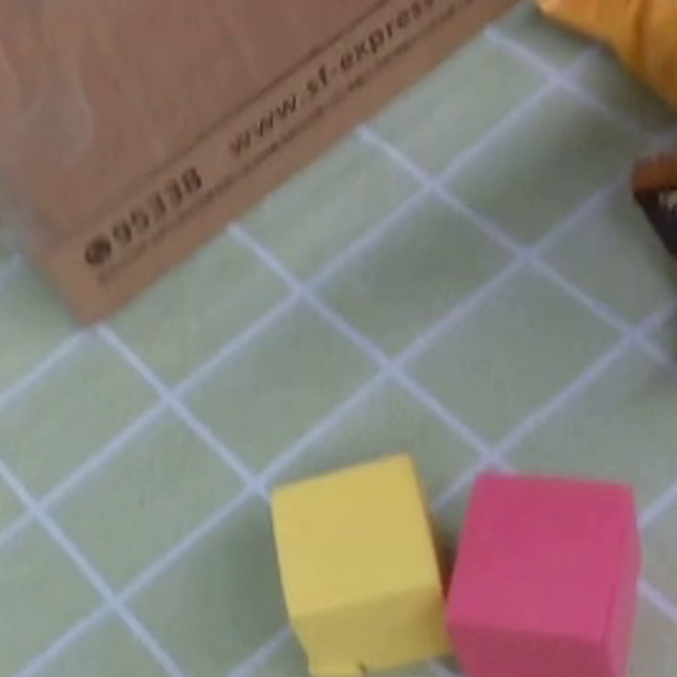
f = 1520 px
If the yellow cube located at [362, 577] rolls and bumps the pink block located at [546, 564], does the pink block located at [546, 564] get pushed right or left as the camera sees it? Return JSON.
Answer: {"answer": "right"}
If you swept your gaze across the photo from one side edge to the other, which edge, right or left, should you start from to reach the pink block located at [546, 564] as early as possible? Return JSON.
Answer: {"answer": "right"}
